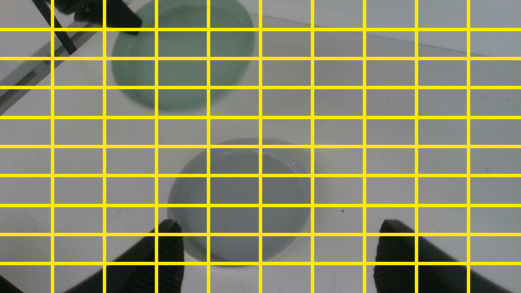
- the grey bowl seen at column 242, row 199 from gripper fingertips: 0.359 m
